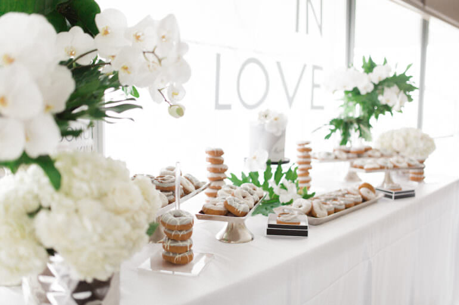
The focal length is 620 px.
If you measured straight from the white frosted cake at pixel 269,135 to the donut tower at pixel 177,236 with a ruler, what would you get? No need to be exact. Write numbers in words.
three feet
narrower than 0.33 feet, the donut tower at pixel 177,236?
yes
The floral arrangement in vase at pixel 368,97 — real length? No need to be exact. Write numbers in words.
two feet
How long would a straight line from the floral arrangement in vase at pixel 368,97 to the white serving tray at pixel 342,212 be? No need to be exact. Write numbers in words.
three feet
